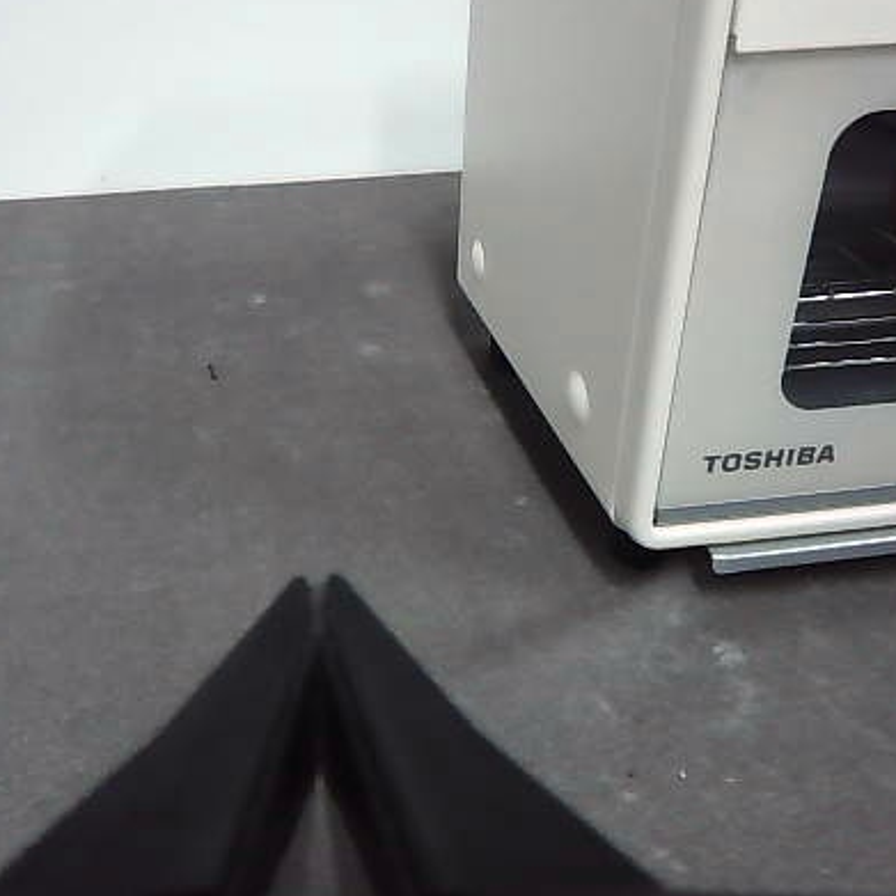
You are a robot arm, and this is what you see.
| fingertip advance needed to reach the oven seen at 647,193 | 17.6 cm |
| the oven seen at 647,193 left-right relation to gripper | right |
